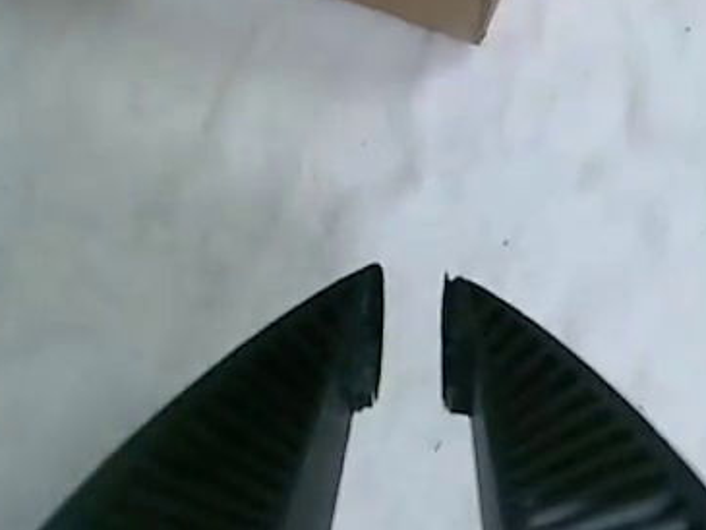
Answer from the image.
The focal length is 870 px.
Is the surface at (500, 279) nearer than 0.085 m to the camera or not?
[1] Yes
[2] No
[2] No
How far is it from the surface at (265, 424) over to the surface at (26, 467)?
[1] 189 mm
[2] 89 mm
[2] 89 mm
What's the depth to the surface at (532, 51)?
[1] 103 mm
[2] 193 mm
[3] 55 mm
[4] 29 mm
[2] 193 mm
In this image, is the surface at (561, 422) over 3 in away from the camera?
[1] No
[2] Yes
[2] Yes
